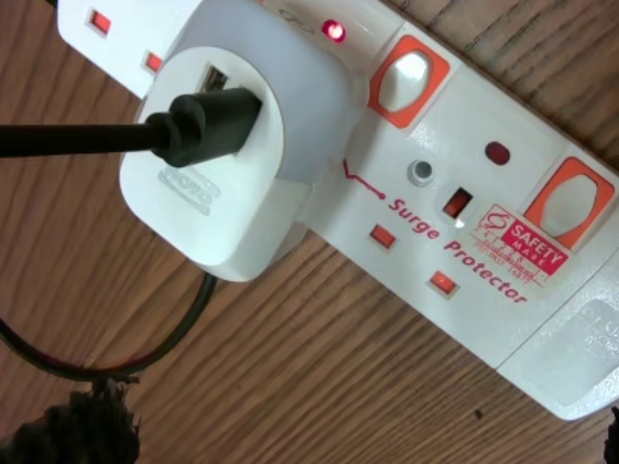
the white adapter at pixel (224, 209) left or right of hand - left
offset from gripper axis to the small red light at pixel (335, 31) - left: 1.3 cm and up: 6.5 cm
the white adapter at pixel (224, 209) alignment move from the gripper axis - left: 3.7 cm and up: 2.8 cm
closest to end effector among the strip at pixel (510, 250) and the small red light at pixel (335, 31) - the strip
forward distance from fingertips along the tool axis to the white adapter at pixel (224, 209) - 3.4 cm
